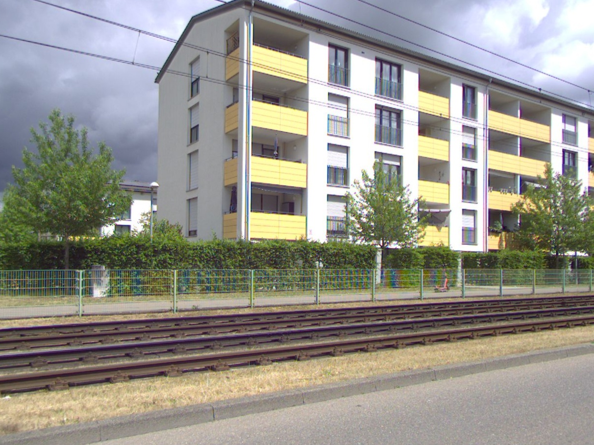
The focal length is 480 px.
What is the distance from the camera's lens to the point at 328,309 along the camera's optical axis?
14241mm

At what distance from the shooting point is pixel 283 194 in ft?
91.8

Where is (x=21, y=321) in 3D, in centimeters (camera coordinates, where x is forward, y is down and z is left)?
(992, 210, 608)

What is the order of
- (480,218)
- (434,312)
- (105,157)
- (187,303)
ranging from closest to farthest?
(187,303), (434,312), (105,157), (480,218)

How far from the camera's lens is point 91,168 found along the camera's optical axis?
51.4 feet

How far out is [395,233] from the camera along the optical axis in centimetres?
2486

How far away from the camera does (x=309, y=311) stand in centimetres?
1379

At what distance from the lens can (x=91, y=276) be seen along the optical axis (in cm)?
1639

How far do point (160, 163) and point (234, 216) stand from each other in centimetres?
1125

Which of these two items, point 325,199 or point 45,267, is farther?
point 325,199

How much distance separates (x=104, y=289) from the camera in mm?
16658

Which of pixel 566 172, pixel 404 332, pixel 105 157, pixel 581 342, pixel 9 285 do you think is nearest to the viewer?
pixel 581 342

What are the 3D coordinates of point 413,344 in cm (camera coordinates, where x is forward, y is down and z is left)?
(879, 208, -204)

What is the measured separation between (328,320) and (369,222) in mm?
14990

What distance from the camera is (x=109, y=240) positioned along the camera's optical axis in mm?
16859

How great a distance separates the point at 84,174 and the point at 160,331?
27.8 feet

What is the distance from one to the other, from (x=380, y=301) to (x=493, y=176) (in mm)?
27760

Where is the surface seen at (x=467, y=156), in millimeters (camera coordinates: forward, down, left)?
(34930, -4238, -11414)

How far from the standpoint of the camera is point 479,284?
1011 inches

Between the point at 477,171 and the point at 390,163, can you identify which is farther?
the point at 477,171

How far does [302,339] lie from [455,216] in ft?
87.5

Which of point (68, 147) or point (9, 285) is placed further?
point (9, 285)

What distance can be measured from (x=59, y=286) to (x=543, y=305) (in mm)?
17299
